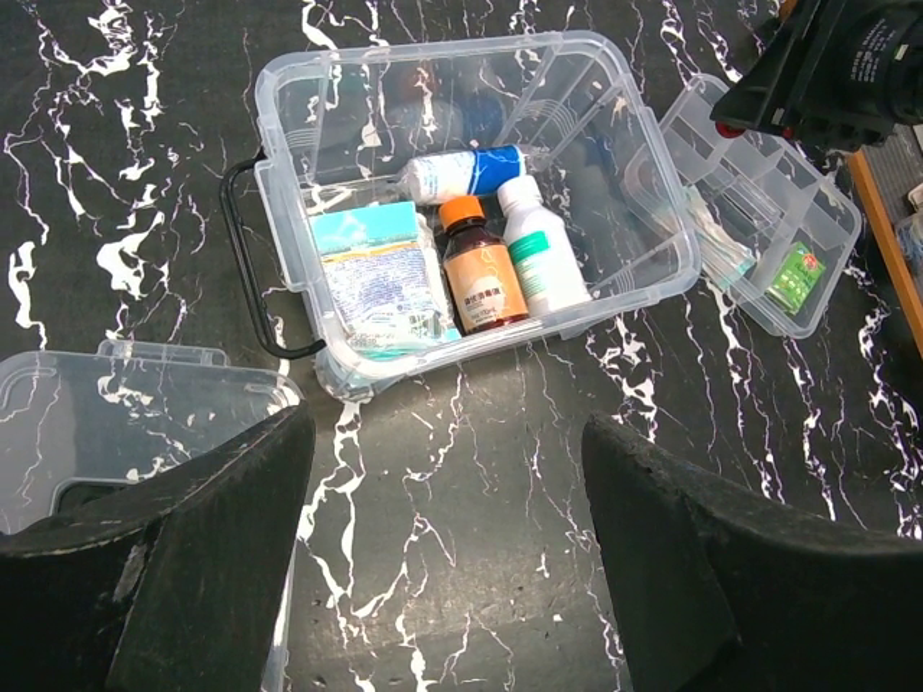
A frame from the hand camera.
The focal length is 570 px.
After a horizontal flip of the image, would the green packet @ (802, 270) sit on the right side of the orange-capped brown bottle @ (479, 265)?
Answer:
No.
From the camera's view, can you rule out the green packet @ (802, 270) being to the right of the white bottle @ (545, 265)?
Answer:
No.
